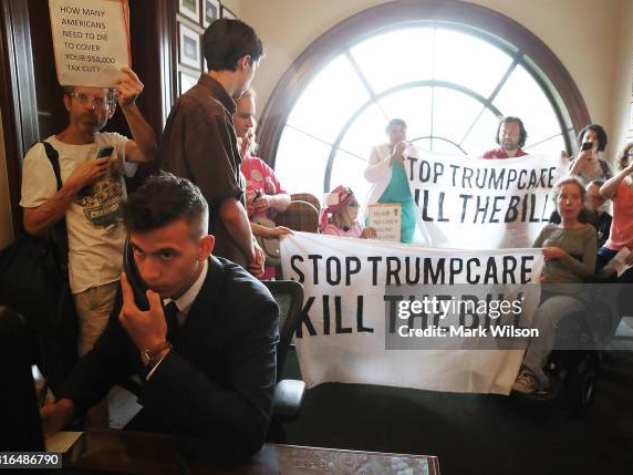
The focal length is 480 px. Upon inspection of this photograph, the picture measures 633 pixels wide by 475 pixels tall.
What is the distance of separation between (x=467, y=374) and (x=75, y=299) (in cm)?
178

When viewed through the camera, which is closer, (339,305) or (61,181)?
(61,181)

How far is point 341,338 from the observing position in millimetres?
2371

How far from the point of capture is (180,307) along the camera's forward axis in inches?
39.9

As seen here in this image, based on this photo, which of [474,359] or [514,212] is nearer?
[474,359]

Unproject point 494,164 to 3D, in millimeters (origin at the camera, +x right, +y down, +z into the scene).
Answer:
(1104, -454, 2955)

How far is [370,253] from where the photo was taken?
2307 millimetres

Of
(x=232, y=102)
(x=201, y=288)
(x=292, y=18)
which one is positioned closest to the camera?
(x=201, y=288)

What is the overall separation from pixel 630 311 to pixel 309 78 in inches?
111

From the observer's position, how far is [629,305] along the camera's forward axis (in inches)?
111

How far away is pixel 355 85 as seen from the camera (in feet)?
13.9

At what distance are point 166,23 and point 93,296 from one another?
59.6 inches

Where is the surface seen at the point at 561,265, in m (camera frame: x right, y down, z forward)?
(1.22, 0.14, 2.36)

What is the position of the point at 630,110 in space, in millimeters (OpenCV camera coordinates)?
(2486, -1008, 3749)

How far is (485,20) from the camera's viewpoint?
3.90 meters

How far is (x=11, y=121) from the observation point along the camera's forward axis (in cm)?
151

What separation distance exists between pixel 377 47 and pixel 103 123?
3.16 m

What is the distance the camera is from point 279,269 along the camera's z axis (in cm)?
274

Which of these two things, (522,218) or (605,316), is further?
(522,218)

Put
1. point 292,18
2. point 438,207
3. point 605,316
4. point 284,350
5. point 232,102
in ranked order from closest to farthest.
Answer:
1. point 284,350
2. point 232,102
3. point 605,316
4. point 438,207
5. point 292,18

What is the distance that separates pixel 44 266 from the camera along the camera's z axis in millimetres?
1507

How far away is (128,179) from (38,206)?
0.72 meters

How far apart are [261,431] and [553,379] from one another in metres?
2.19
